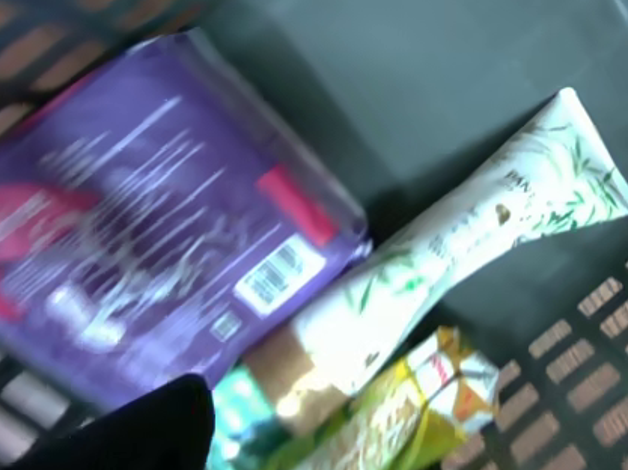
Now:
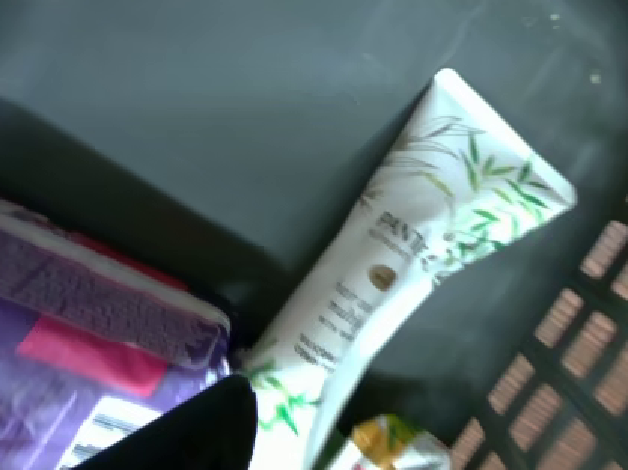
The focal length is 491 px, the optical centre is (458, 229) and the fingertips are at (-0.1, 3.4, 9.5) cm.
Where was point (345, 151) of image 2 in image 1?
[480, 126]
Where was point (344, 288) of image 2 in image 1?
[475, 212]
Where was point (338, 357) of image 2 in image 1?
[455, 261]
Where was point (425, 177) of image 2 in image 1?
[544, 155]
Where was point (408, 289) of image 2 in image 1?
[505, 236]
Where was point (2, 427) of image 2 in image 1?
[226, 233]
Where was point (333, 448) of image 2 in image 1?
[419, 337]
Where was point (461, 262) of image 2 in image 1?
[542, 231]
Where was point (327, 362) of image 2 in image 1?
[449, 261]
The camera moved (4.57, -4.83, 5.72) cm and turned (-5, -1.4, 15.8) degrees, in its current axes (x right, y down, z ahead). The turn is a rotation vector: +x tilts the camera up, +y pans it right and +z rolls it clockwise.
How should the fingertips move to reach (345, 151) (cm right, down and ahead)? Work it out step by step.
Match in image 1: (480, 126)
Lens distortion: small
Corrected for the turn = (480, 126) rotated by (5, 1.4, -15.8) degrees = (457, 77)
Shift in x = 457 − 345 = 112 px
Pixels from centre = 457 − 458 = -1 px
Depth = (focal length × move right − pixels from centre × move ahead) ÷ shift = (491 × 4.57 − (-1) × 5.72) ÷ 112 = (2243.87 − (-5.72)) ÷ 112 = 2249.59 ÷ 112 = 20.1 cm
Right of the camera = (x − centre x) × depth ÷ focal length = (345 − 458) × 20.1 ÷ 491 = -4.6 cm
Down from the camera = (y − centre y) × depth ÷ focal length = (151 − 229) × 20.1 ÷ 491 = -3.2 cm
From the fingertips = (right, down, depth) − fingertips = (-4.6, -3.2, 20.1) − (-0.1, 3.4, 9.5) = (-4.5, -6.6, 10.6) cm
Is that point where the fingertips would close? no
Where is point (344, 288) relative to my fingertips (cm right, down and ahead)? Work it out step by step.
Match in image 1: (475, 212)
Lens distortion: small
Corrected for the turn = (475, 212) rotated by (5, 1.4, -15.8) degrees = (476, 164)
Shift in x = 476 − 344 = 132 px
Pixels from centre = 476 − 458 = 18 px
Depth = (focal length × move right − pixels from centre × move ahead) ÷ shift = (491 × 4.57 − 18 × 5.72) ÷ 132 = (2243.87 − 102.96) ÷ 132 = 2140.91 ÷ 132 = 16.2 cm
Right of the camera = (x − centre x) × depth ÷ focal length = (344 − 458) × 16.2 ÷ 491 = -3.8 cm
Down from the camera = (y − centre y) × depth ÷ focal length = (288 − 229) × 16.2 ÷ 491 = 1.9 cm
From the fingertips = (right, down, depth) − fingertips = (-3.8, 1.9, 16.2) − (-0.1, 3.4, 9.5) = (-3.7, -1.5, 6.7) cm
Is that point where the fingertips would close? no
